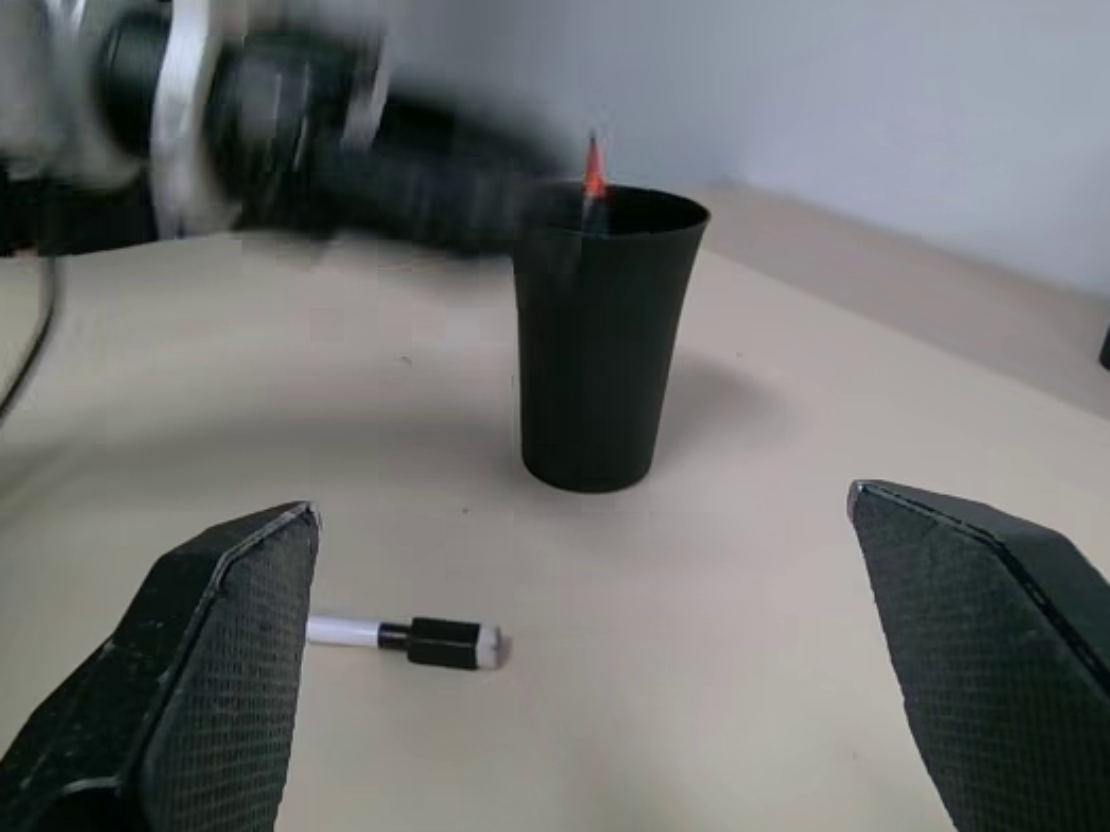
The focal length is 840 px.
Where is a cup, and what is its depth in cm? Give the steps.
Position in the image: (567, 344)
Edges: (519, 318), (671, 354)
Size in pixels = √((671 − 519)² + (354 − 318)²) = 156 px
Actual size ≈ 6.6 cm
Depth = focal length × actual size ÷ size in pixels = 840 × 6.6 ÷ 156 = 35.5 cm
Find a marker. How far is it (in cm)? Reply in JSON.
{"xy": [431, 642], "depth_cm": 27.2}
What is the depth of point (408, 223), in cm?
24.0
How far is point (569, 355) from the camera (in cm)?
33.5
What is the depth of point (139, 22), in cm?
24.7
